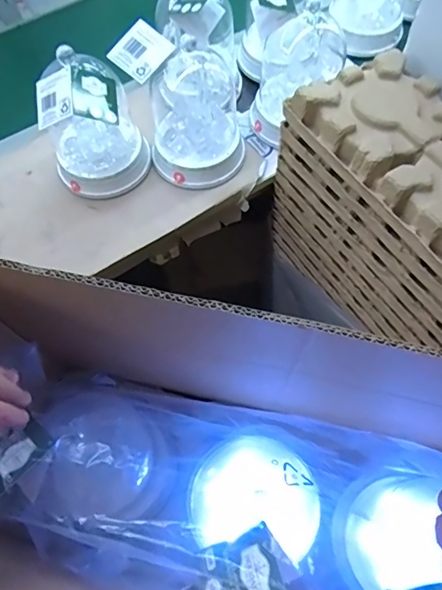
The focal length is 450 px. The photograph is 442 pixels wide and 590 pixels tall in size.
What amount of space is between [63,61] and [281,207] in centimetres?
40.5

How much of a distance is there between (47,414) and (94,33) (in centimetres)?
101.5

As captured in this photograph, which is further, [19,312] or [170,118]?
[170,118]

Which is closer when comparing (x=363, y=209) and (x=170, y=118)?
(x=363, y=209)

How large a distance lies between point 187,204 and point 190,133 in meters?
0.113

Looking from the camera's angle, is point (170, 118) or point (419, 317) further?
point (170, 118)

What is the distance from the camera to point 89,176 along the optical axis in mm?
723

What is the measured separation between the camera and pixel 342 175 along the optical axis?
602 mm

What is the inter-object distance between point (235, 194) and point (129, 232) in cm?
18.2

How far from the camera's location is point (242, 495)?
510mm

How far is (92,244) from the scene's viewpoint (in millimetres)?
710

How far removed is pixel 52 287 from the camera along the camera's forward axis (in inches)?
17.91

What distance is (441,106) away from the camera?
597 millimetres

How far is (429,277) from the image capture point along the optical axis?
538 mm

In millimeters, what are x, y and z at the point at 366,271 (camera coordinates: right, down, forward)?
(210, -34, 653)

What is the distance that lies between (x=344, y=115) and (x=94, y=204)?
0.404 metres

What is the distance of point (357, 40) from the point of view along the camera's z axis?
2.849 feet

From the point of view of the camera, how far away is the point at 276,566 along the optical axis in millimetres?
353

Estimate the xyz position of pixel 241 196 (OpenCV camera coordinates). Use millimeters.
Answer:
(33, -160, 740)

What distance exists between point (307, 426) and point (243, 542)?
0.183 m

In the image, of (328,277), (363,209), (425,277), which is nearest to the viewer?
(425,277)

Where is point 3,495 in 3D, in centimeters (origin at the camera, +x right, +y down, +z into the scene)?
(-18.4, 16.9, 38.2)

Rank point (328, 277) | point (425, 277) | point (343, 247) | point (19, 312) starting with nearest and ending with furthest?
point (19, 312) < point (425, 277) < point (343, 247) < point (328, 277)
